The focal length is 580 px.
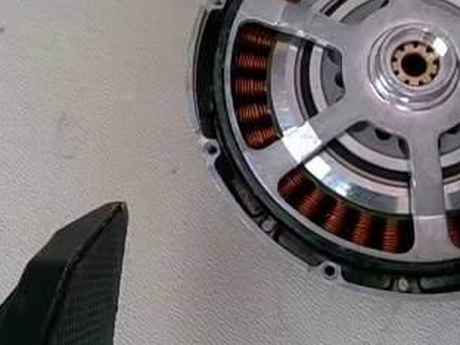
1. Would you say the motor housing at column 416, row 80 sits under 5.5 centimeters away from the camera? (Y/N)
N.
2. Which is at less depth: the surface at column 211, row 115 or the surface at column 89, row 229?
The surface at column 89, row 229.
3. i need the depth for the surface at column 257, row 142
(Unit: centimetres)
About 12.5 centimeters.
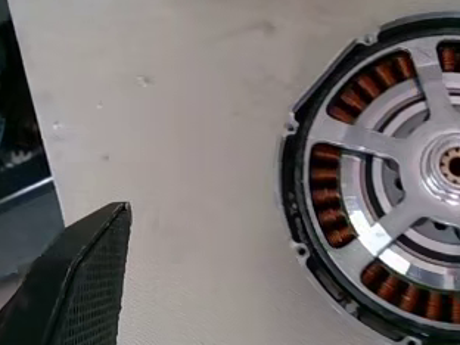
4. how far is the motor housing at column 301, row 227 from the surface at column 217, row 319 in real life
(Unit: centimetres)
About 4.1 centimeters.
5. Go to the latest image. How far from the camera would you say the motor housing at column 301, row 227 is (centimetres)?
About 15.3 centimeters.
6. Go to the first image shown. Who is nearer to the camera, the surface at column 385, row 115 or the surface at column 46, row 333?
The surface at column 46, row 333.
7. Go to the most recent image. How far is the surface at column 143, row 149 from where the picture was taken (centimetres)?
About 19.3 centimeters.
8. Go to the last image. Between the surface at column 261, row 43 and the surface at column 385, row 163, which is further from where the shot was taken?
The surface at column 261, row 43.
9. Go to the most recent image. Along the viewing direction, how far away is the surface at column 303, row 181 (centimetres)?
About 15.3 centimeters.
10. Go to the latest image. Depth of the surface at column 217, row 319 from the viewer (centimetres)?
About 17.2 centimeters.
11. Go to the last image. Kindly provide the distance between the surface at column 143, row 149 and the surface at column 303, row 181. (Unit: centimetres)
About 6.3 centimeters.
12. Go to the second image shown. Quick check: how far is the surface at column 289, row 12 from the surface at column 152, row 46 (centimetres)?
About 4.9 centimeters.
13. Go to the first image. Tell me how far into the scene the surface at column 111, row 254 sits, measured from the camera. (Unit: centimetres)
About 9.6 centimeters.
